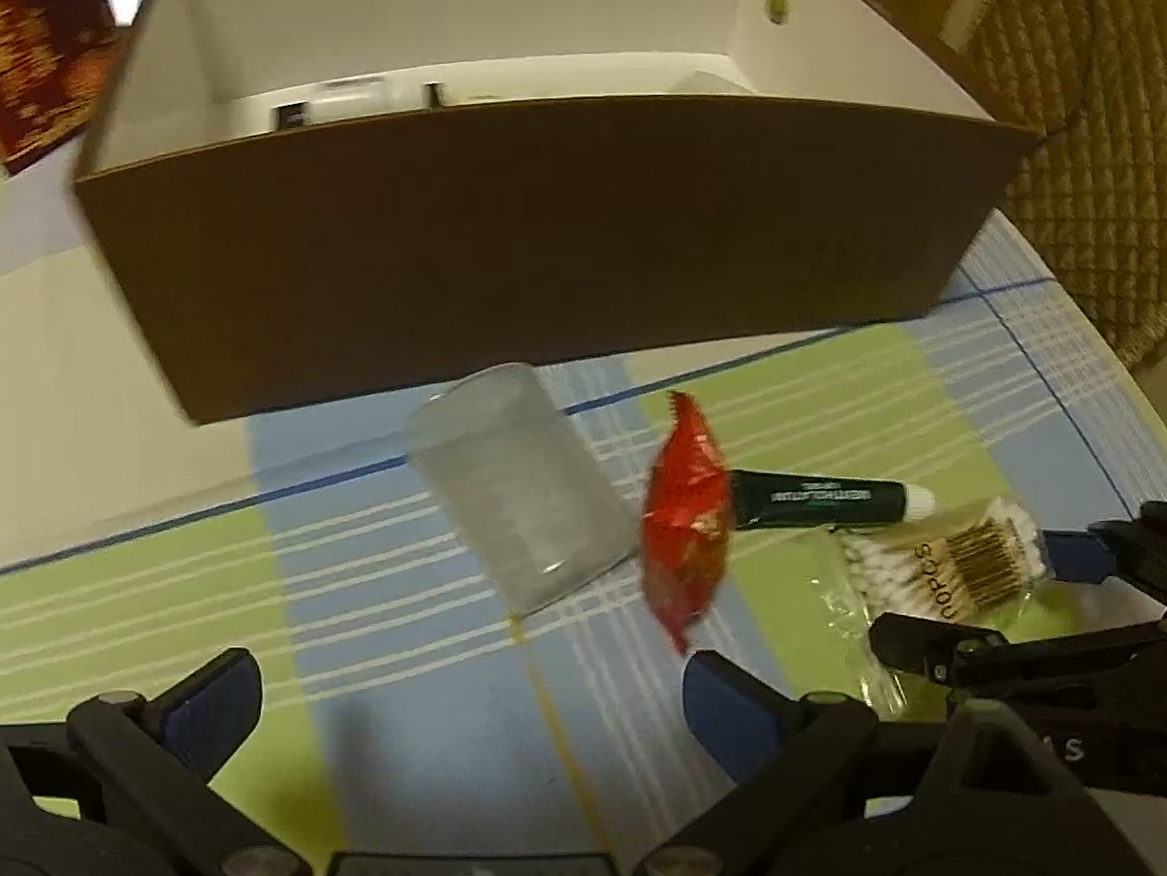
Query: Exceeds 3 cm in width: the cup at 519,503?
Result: Yes
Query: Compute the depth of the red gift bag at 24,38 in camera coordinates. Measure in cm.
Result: 27.3 cm
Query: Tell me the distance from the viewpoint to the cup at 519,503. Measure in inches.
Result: 9.5 in
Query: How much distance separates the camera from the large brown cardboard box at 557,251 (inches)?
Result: 8.4 in
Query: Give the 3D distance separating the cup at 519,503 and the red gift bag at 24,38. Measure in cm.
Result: 35.5 cm
